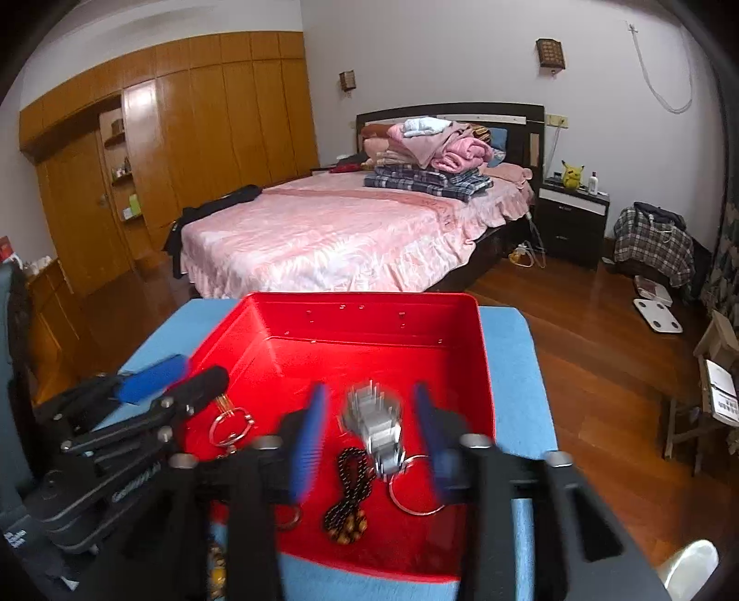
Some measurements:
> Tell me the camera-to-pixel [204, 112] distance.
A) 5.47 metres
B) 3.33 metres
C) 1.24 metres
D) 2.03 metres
D)
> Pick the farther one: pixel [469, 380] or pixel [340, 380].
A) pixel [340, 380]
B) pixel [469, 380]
A)
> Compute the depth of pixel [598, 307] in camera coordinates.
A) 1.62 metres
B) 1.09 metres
B)
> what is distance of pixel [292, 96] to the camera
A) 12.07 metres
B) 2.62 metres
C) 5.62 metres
B)
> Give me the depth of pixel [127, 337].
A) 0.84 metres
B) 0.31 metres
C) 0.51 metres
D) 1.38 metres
D)
